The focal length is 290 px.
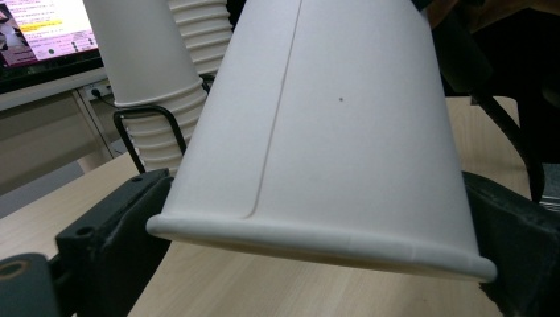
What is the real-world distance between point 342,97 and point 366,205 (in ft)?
0.082

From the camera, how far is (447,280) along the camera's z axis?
19.2 cm

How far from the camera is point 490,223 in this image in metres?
0.067

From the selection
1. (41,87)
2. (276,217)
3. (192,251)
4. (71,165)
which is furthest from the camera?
(71,165)

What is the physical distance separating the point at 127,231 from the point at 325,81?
0.192 feet

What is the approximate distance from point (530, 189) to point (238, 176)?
29.6 centimetres

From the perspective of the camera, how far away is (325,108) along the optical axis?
0.207 ft

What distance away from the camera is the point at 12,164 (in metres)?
1.337

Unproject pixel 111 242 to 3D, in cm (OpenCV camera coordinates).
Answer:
(-3.8, 1.9, 6.4)

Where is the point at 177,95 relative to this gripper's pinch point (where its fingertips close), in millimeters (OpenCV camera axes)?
(-103, -65, 146)

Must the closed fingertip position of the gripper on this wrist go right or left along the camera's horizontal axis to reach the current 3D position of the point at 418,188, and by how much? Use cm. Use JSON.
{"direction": "right", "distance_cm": 1.8}

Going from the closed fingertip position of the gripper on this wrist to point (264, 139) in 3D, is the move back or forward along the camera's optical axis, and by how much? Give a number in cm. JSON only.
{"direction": "back", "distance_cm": 5.0}

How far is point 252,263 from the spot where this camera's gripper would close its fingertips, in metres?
0.153

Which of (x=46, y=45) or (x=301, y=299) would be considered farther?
(x=46, y=45)

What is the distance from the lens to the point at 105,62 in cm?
25.6

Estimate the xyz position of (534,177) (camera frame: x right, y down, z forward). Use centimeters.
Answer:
(22.4, 1.6, 25.0)

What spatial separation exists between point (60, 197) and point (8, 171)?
1297 millimetres

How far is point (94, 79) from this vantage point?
152.7 cm

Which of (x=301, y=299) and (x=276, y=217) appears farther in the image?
(x=301, y=299)

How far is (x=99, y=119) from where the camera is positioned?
5.192 ft

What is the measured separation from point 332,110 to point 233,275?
0.675 feet

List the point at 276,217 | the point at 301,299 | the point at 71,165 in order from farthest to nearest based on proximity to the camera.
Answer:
the point at 71,165
the point at 301,299
the point at 276,217

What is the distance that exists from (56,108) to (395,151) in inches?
71.46

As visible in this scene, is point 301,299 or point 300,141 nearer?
point 300,141

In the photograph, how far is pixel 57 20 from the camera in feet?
4.895

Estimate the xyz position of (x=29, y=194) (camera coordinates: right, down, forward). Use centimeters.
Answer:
(-137.1, 19.7, 155.7)

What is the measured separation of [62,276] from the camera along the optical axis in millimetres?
60
